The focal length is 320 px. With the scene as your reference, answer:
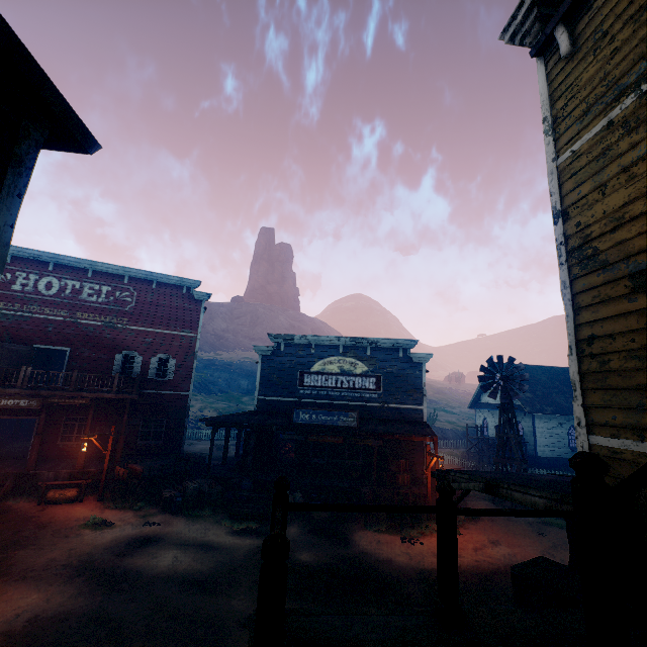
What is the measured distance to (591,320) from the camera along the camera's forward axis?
4156 millimetres

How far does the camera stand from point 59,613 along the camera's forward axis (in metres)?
7.65

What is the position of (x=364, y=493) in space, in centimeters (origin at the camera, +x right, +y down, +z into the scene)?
(196, 814, 1546)

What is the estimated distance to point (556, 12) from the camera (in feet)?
15.9

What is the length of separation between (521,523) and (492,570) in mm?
6070

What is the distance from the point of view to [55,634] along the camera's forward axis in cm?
701

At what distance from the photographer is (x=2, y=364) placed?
17.4 meters

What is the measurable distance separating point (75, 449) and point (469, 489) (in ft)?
71.3

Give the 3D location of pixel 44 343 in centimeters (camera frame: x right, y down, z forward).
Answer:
(-1643, 116, 1908)

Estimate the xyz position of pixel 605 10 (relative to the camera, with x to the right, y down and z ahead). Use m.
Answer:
(3.76, -4.18, 4.32)

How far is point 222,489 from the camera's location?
15227mm

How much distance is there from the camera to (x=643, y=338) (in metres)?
3.53

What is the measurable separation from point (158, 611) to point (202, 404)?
39.1 metres

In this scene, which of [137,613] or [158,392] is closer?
[137,613]

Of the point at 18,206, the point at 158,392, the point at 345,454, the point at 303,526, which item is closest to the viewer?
the point at 18,206

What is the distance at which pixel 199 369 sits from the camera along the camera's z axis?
194 ft

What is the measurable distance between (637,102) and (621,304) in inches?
93.6

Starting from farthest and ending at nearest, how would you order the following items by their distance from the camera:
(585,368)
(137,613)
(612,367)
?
(137,613)
(585,368)
(612,367)

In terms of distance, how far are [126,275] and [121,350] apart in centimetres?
496

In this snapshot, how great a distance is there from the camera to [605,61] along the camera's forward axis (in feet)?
14.0

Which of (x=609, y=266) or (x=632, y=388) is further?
(x=609, y=266)

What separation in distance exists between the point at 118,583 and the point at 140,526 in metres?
4.07

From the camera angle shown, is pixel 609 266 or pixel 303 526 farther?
pixel 303 526
